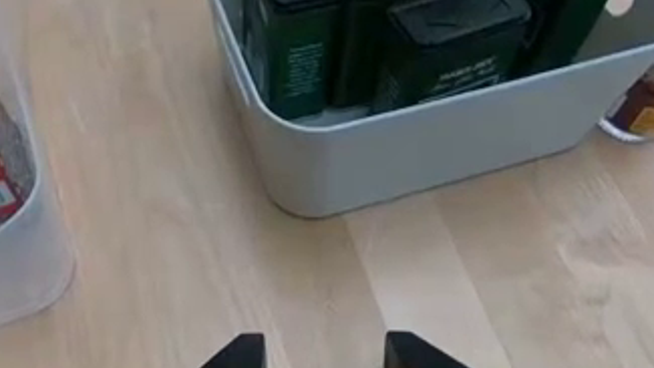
Prompt: How far back from the lens is the point at (23, 175)? [cm] Just the number.
Response: 29.1

Prompt: Relative to the camera, is the point at (23, 55) farther off than the point at (184, 256)? (yes/no)
Response: Yes

Prompt: Of the point at (79, 87) and the point at (564, 99), which lies nearer to the camera?
Response: point at (564, 99)

Prompt: Tell me the distance between the camera and the point at (204, 310). [cm] Just the number.
Response: 29.4

Prompt: What's the range from the camera to the point at (75, 169)? [cm] Just the number.
Response: 33.0

Prompt: Tell me how far it is between the point at (75, 169) and the point at (23, 55). [cm] Just the number.
Response: 9.1

